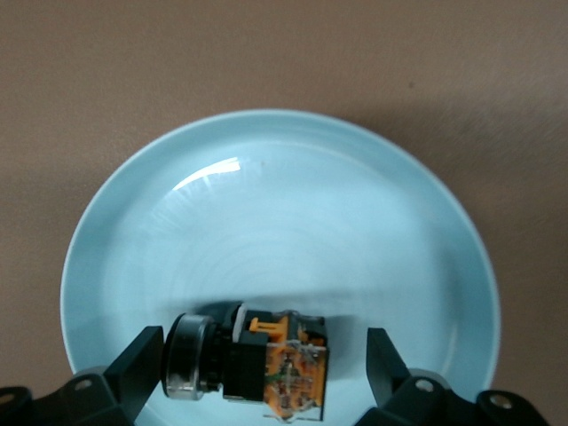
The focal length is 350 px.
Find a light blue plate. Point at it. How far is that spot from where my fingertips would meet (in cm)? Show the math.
Where the fingertips would meet: pixel (265, 346), depth ~ 16.4 cm
Light blue plate: pixel (277, 210), depth ~ 15.1 cm
Ahead = object depth - fingertip depth = 15.1 - 16.4 = -1.3 cm
Right of the fingertips ~ 0.6 cm
Down from the fingertips ~ -6.5 cm
Total distance = sqrt(ahead**2 + right**2 + down**2) = sqrt((-1.3)**2 + 0.6**2 + (-6.5)**2) = 6.7 cm
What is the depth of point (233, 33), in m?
0.144
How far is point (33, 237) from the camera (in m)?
0.169
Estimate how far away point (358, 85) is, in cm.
14.4
